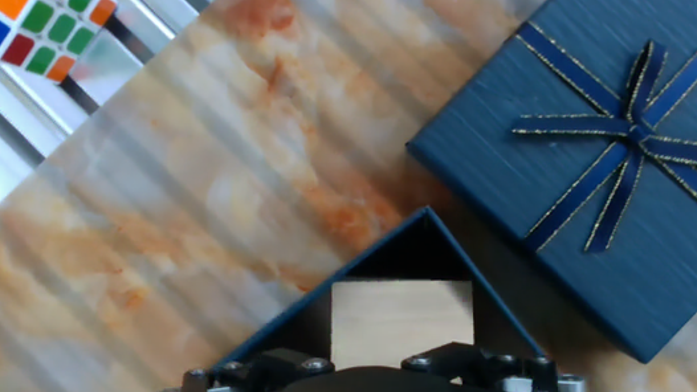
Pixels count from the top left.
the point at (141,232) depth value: 12.6 inches.
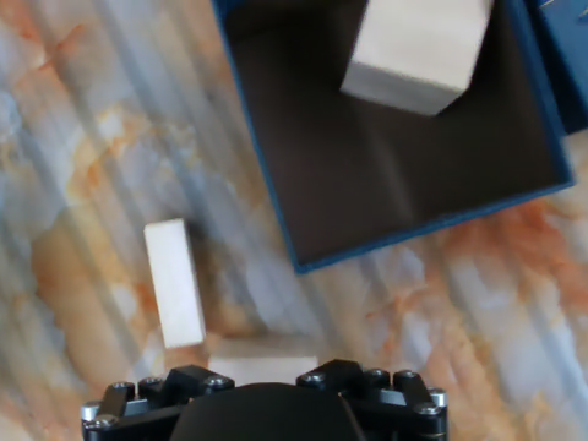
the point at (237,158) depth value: 13.8 inches.
